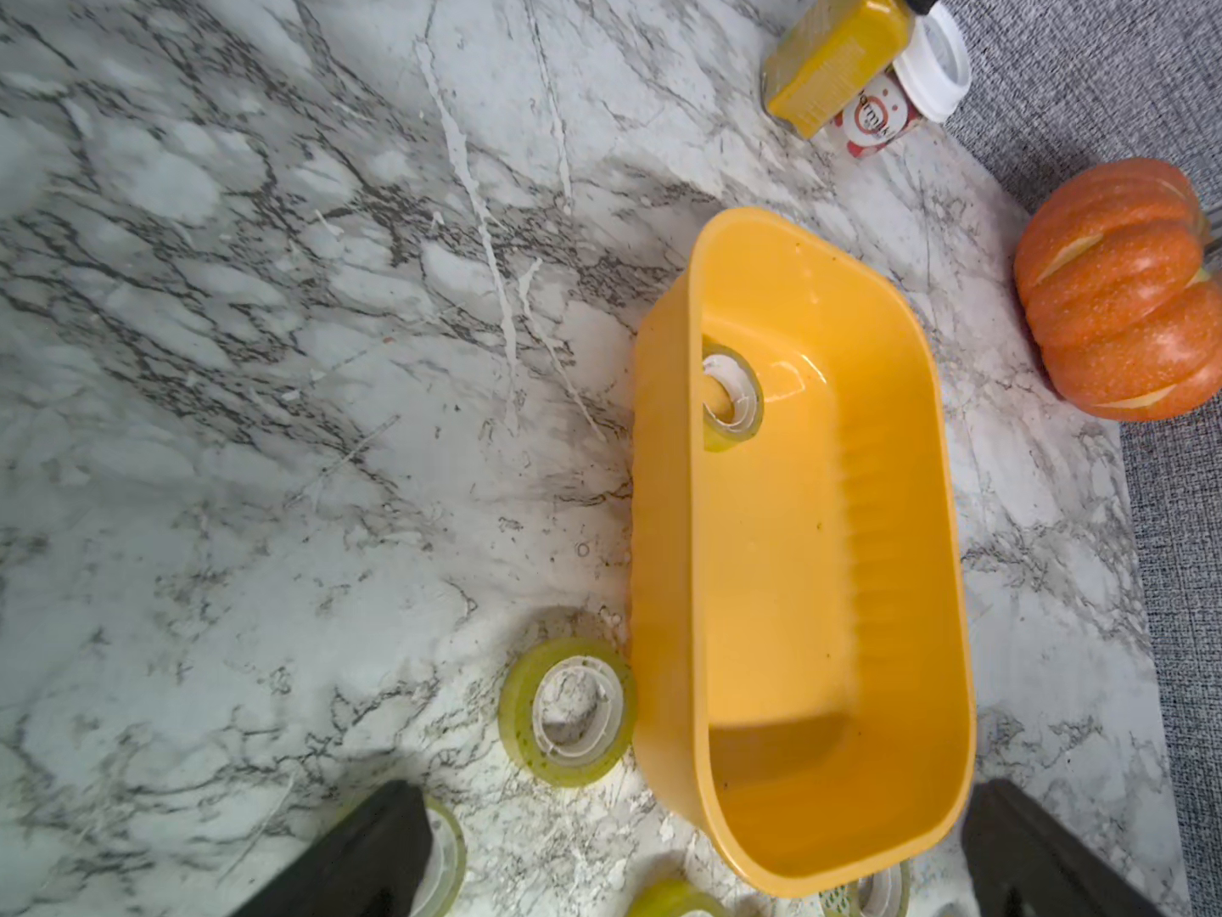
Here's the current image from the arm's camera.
Could a parallel gripper set to 4 inches close around the roll at pixel <569, 662>? (yes/no)
Answer:
Yes
Guess how far the jar at pixel <920, 86> is from the lens.
Answer:
Approximately 13 inches
Please tell me whether the roll at pixel <569, 662> or the orange pumpkin at pixel <1140, 323> is farther from the camera.
Answer:
The orange pumpkin
What length does the orange pumpkin at pixel <1140, 323> have?
Answer:
Approximately 8 inches
